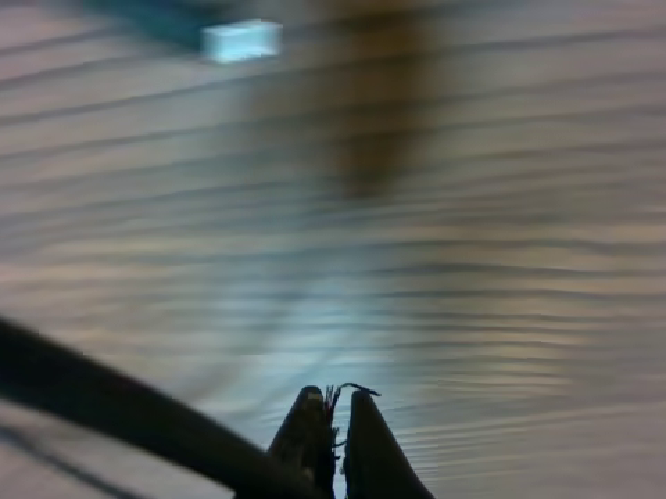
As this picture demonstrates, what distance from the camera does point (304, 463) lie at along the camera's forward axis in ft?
0.205

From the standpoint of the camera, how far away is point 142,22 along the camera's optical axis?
0.104m

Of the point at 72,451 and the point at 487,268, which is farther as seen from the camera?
the point at 72,451

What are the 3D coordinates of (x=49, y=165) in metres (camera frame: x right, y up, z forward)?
(-0.076, 0.023, 0.122)

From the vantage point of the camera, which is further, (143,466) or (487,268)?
(143,466)

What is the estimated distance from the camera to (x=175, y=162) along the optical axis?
121 millimetres

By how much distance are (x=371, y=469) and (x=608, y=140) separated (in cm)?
10.4

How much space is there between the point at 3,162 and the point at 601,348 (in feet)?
0.625

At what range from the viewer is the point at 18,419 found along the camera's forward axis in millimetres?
171

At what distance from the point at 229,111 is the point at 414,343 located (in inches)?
3.63

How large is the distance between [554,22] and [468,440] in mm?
146

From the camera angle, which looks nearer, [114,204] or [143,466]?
[114,204]

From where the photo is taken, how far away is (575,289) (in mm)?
138

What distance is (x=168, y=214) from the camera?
128 mm

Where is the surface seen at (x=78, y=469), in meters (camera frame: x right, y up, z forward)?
(-0.104, -0.090, 0.185)

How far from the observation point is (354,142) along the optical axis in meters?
0.117

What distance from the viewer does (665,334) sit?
0.480ft
